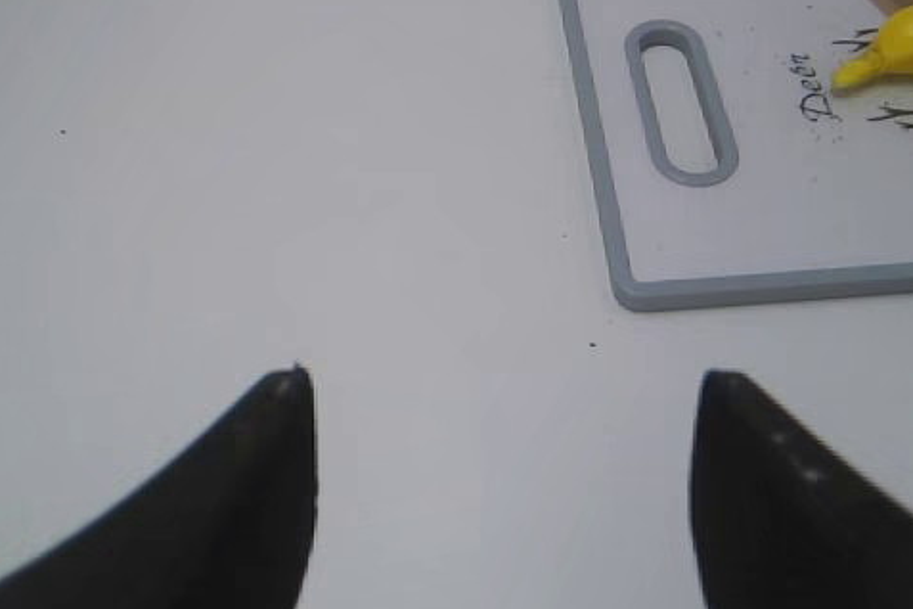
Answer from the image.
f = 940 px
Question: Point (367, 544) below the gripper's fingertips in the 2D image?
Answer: yes

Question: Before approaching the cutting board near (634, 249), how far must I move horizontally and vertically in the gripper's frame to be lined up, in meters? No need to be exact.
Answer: 0.06 meters to the right, 0.09 meters down

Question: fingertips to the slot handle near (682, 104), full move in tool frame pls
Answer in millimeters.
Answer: 93 millimeters to the right, 49 millimeters down, 348 millimeters forward

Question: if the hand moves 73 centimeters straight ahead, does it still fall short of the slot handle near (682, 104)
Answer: no

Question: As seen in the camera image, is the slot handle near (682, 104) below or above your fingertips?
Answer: above

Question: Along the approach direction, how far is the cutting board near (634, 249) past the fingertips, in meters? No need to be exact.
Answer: approximately 0.27 meters

